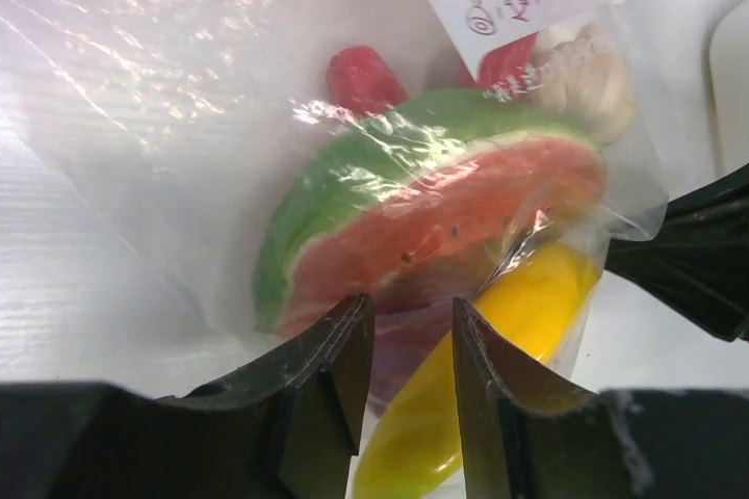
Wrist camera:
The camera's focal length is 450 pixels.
<question>Camera distance of the food @ (416, 187)?</question>
<answer>about 142 mm</answer>
<question>Camera distance of the curved yellow banana?</question>
<answer>about 165 mm</answer>
<question>Estimate the actual length of the food @ (416, 187).</question>
<answer>about 117 mm</answer>
<question>Estimate the food @ (416, 187)'s real width, not how big it looks in the image.</question>
<answer>about 51 mm</answer>
